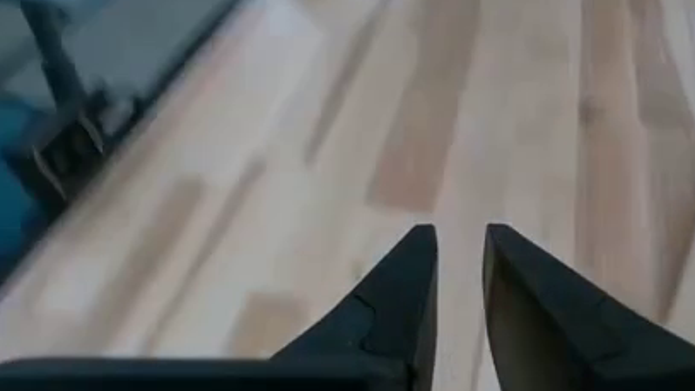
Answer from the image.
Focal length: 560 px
Comparing how far the spot at pixel x=417, y=200 and the spot at pixel x=188, y=113 are from the camera, the farther is the spot at pixel x=188, y=113.
For the spot at pixel x=19, y=272 versus the spot at pixel x=473, y=43, the deeper object is the spot at pixel x=473, y=43.
The segment joining the spot at pixel x=19, y=272 and the spot at pixel x=417, y=200 has a length of 0.231 meters.
Seen from the camera, of the spot at pixel x=496, y=151 and the spot at pixel x=477, y=248 the further one is the spot at pixel x=496, y=151.
Measured from the camera, the spot at pixel x=629, y=52 is 0.421 meters away.
The vector from the spot at pixel x=473, y=43 to the spot at pixel x=629, y=52 has a length of 0.127 meters.
A straight line from the spot at pixel x=496, y=151 to the spot at pixel x=188, y=113 would be 0.224 meters long.
